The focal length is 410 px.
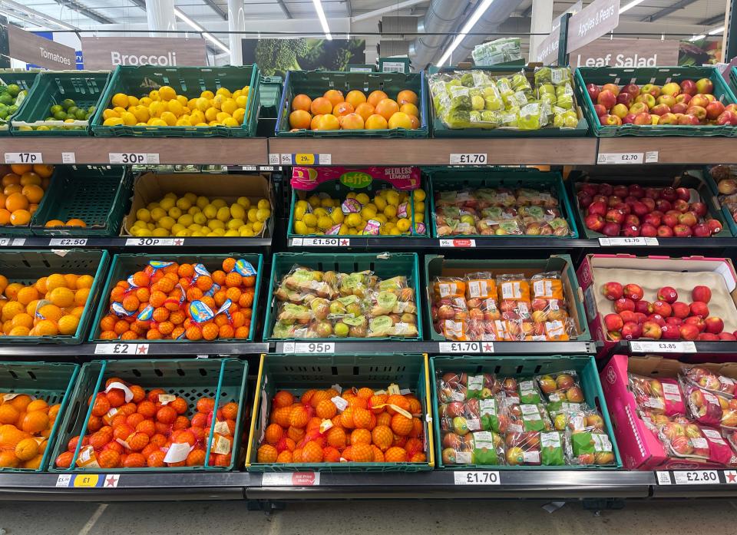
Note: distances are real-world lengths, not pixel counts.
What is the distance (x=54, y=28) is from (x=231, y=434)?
61.4 feet

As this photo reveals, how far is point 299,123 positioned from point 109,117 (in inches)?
36.4

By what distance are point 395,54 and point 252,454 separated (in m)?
15.1

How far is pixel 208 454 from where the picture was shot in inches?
64.9

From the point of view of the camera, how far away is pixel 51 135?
190 centimetres

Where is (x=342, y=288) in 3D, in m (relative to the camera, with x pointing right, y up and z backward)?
(-0.14, -0.11, -2.21)

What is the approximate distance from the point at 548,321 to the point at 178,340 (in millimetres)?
1839

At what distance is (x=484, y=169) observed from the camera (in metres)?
2.58

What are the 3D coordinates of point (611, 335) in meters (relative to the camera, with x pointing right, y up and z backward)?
(1.19, -0.33, -1.98)

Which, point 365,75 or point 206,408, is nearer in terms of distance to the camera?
point 206,408

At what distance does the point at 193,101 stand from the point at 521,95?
1.75 metres

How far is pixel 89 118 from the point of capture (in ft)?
6.69

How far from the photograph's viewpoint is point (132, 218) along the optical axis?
235 cm

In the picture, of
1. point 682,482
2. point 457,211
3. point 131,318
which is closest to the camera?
point 682,482

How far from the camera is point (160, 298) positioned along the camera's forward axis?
2023mm

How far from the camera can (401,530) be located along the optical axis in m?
1.83

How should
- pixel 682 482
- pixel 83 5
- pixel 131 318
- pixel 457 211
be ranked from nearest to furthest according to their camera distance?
pixel 682 482 → pixel 131 318 → pixel 457 211 → pixel 83 5

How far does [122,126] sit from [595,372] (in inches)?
95.7

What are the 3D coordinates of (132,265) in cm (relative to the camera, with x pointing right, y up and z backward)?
(-132, 1, -228)

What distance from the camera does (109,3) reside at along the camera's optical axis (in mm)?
12430

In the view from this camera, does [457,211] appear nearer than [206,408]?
No

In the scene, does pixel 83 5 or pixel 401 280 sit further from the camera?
pixel 83 5

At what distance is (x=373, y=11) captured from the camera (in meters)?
12.9
